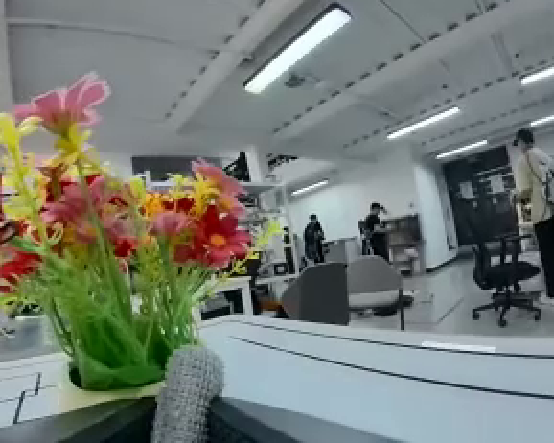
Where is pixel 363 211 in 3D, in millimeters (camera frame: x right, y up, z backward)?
(1512, 177, -5287)

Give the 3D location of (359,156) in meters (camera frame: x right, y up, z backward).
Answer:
(1.488, 1.158, -5.377)

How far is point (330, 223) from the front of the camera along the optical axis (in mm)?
5352

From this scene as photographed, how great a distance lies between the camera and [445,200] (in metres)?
5.960

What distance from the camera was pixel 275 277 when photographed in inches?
158.36

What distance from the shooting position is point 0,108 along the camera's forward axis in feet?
7.001

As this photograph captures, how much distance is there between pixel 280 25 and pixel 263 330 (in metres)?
2.948

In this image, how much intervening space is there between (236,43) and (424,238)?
14.927 ft

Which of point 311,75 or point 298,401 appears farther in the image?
point 311,75

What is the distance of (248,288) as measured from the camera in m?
2.464

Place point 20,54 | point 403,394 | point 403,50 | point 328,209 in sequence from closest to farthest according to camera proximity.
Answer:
1. point 403,394
2. point 20,54
3. point 403,50
4. point 328,209

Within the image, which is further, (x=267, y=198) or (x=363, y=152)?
(x=363, y=152)

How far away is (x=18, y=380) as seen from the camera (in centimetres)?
25.2

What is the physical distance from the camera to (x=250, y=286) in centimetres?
273.1

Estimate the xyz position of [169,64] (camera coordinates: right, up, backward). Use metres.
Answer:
(-0.999, 1.653, -2.683)

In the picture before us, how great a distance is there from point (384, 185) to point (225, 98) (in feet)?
10.498

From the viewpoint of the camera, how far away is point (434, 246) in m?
5.553

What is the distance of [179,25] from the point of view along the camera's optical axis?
223.7cm

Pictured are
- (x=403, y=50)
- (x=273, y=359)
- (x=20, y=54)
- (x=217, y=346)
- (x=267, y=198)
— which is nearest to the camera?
(x=273, y=359)

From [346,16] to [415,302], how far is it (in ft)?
11.016

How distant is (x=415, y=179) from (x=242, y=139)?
3.130 metres

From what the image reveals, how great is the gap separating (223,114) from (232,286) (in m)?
2.690

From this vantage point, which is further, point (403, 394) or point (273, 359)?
point (273, 359)
